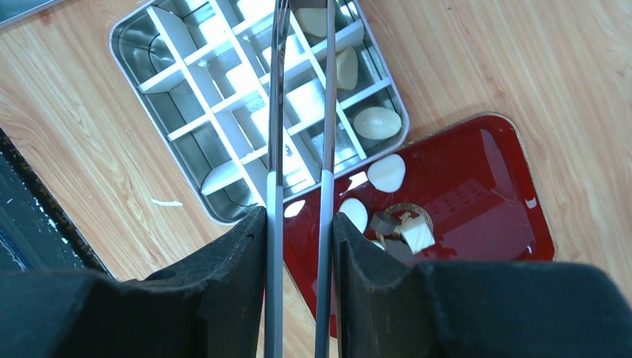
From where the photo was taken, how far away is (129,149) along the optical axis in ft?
1.060

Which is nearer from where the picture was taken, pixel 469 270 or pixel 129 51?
pixel 469 270

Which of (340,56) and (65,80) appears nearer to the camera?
(340,56)

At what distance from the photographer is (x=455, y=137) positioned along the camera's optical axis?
0.948ft

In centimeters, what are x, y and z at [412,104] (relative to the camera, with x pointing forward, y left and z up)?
(28.8, -9.0, 6.5)

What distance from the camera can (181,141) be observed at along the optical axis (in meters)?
0.284

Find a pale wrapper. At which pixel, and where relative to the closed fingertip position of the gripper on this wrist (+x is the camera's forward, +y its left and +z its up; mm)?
[406, 227], offset (152, -94, -30)

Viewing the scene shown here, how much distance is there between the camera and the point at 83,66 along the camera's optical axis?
0.308 m

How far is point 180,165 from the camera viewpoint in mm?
262

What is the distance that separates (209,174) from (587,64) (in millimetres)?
342

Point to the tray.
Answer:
[485,187]

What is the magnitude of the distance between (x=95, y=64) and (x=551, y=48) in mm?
414

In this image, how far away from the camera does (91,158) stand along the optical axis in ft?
1.081

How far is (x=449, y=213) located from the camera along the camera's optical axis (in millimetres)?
306

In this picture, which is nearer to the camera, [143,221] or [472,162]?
[472,162]

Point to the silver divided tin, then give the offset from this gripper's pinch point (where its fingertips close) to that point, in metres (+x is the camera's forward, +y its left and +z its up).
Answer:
(149,56), offset (0.127, 0.136, 0.123)

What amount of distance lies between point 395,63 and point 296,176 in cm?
13.2

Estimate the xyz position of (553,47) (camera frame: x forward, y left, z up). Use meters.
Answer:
(0.266, -0.202, 0.109)

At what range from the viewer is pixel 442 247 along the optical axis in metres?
0.315

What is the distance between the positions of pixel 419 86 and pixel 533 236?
181 mm
